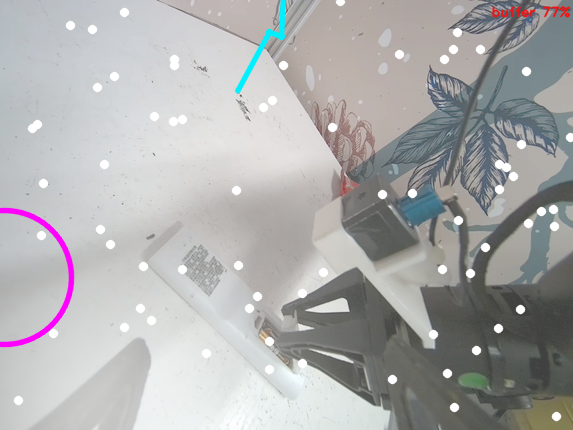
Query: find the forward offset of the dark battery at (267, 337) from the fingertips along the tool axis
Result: approximately 9.3 centimetres
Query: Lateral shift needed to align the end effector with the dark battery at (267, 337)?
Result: 0.4 centimetres to the right
